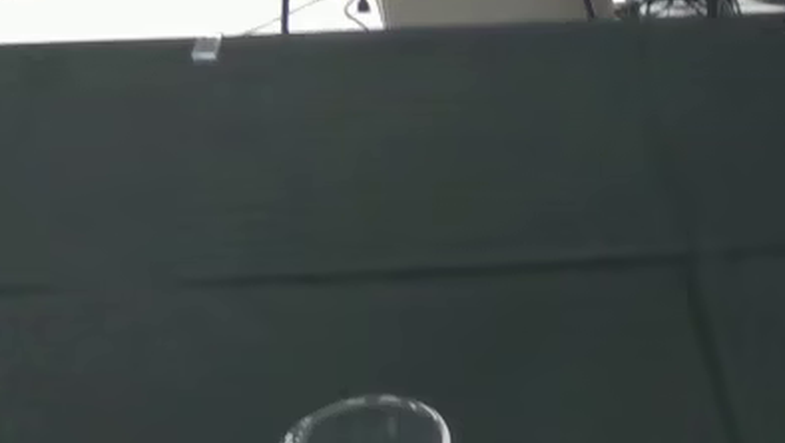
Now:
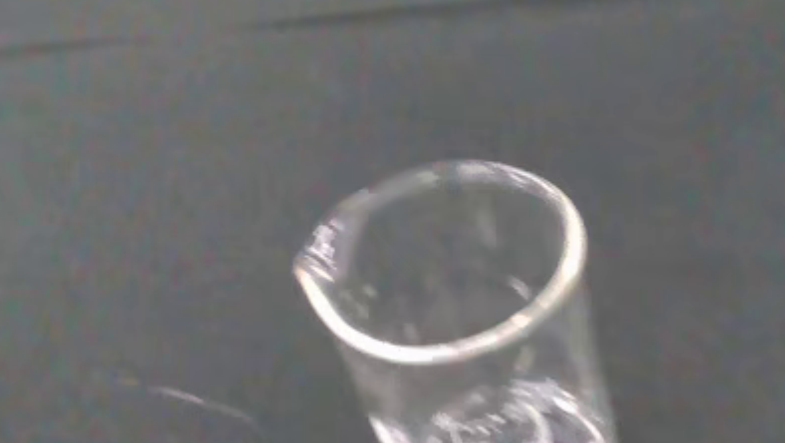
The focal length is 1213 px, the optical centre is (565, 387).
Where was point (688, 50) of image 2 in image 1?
[497, 312]
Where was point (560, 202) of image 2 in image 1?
[438, 419]
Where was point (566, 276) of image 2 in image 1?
out of view
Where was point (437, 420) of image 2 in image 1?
out of view
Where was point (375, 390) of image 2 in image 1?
out of view
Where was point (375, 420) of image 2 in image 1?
out of view
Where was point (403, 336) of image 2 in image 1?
out of view
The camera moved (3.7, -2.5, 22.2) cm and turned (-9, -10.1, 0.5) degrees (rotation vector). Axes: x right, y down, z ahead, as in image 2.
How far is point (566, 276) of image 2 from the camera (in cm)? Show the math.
In image 1: out of view, so can't triangulate
Depth by eye ≈ 29.2 cm
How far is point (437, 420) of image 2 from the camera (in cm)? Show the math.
In image 1: out of view, so can't triangulate
Depth by eye ≈ 30.3 cm
